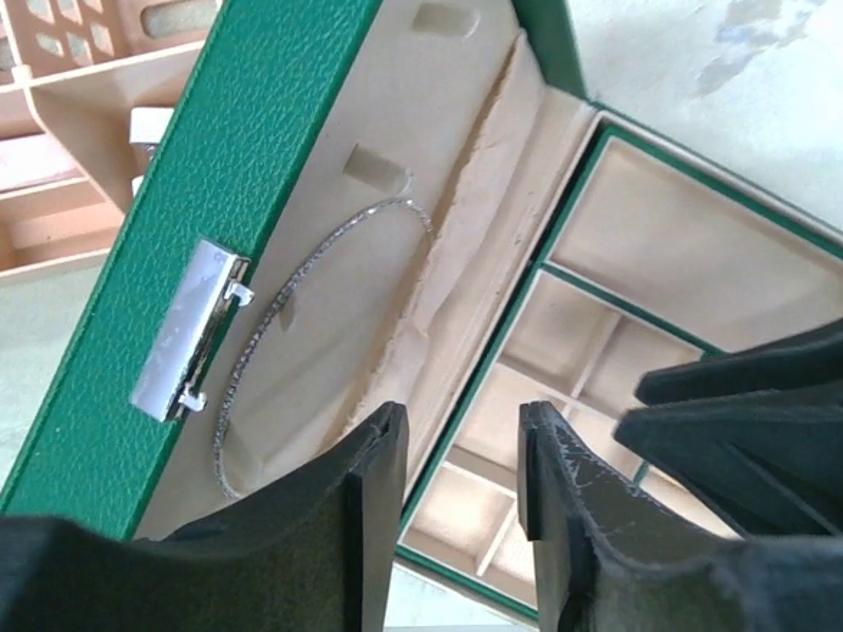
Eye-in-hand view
How much more must the gripper move forward for its fingers to be level with the peach plastic organizer at (35, 45)? Tell me briefly. -> About 15.8 cm along the axis.
How much left-right adjustment before the fingers are lined up with the peach plastic organizer at (35, 45)? Tell me briefly. -> Something like 17.7 cm to the left.
